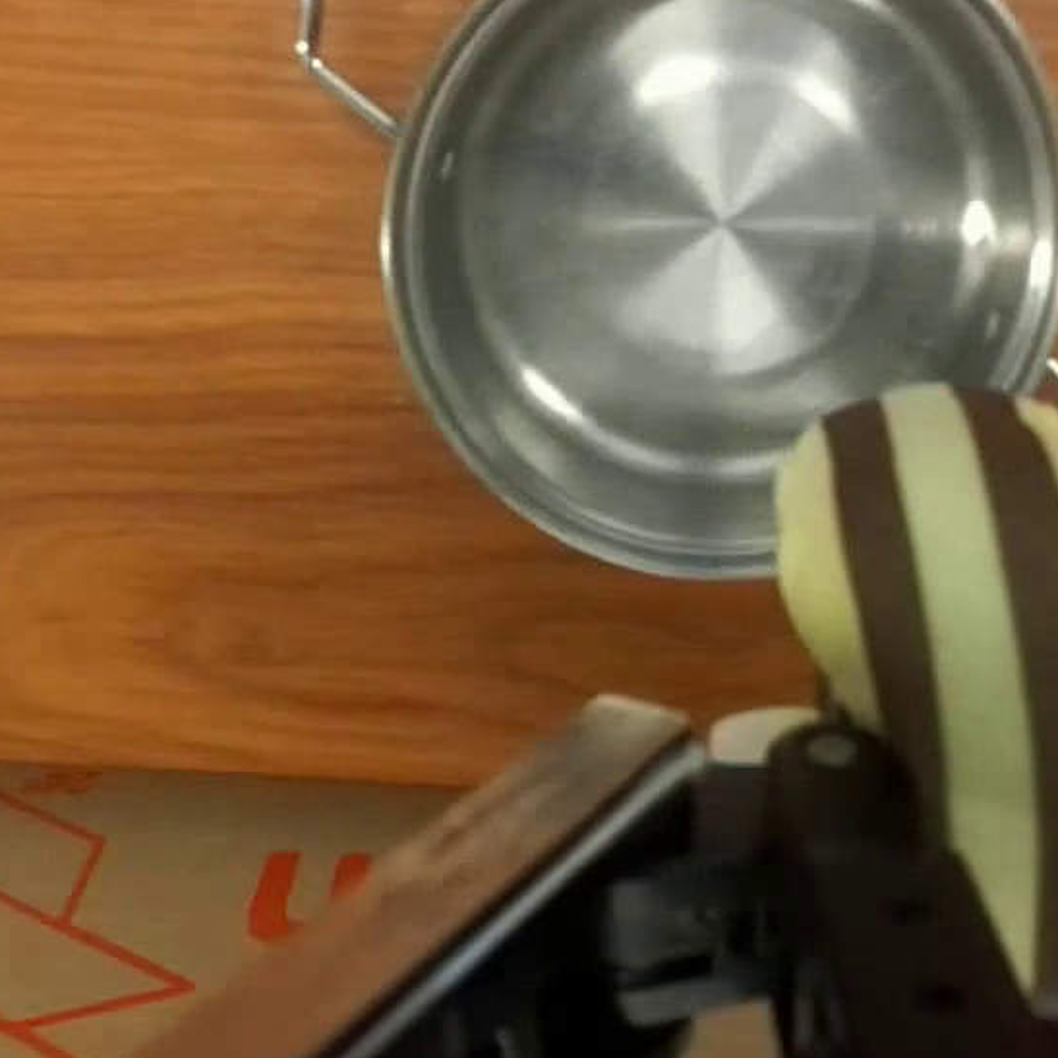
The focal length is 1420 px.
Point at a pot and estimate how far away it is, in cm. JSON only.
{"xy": [720, 233], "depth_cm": 23.0}
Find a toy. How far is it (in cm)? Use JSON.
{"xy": [971, 617], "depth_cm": 13.3}
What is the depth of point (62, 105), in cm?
23.6
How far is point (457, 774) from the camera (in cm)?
28.3
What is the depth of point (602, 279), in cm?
23.2
